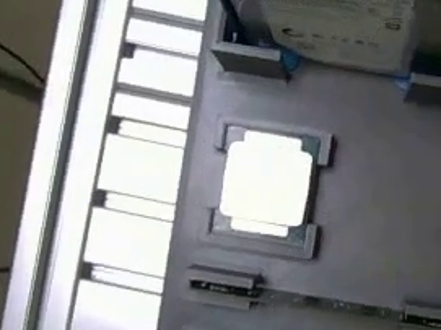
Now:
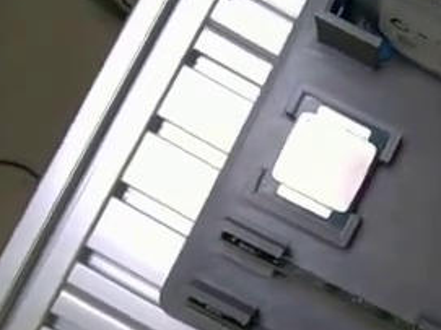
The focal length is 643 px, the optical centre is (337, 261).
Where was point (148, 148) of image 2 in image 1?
[100, 222]
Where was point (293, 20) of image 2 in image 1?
[196, 58]
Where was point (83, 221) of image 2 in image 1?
[61, 311]
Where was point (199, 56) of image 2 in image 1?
[119, 120]
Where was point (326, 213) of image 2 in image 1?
[283, 232]
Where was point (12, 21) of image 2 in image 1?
out of view
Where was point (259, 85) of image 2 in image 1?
[184, 130]
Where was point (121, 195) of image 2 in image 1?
[88, 275]
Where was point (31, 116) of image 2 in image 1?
[4, 219]
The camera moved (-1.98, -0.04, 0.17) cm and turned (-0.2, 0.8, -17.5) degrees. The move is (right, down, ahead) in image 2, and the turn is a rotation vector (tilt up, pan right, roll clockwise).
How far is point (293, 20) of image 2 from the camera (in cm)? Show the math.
Match in image 1: (196, 58)
Lens distortion: small
With the camera's turn undone = (196, 58) rotated by (0.2, -0.8, 17.5) degrees = (255, 21)
Disparity in x = 255 - 293 = -38 px
Pixels from centre = 255 - 337 = -82 px
Depth = (focal length × move right - pixels from centre × move ahead) / disparity = (643 × (-1.98) - (-82) × 0.17) / (-38) = (-1273.14 - (-13.94)) / (-38) = -1259.2 / (-38) = 33.1 cm
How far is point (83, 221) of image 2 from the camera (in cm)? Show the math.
Match in image 1: (61, 311)
Lens distortion: small
With the camera's turn undone = (61, 311) rotated by (0.2, -0.8, 17.5) degrees = (48, 222)
Disparity in x = 48 - 83 = -35 px
Pixels from centre = 48 - 337 = -289 px
Depth = (focal length × move right - pixels from centre × move ahead) / disparity = (643 × (-1.98) - (-289) × 0.17) / (-35) = (-1273.14 - (-49.13)) / (-35) = -1224.01 / (-35) = 35.0 cm
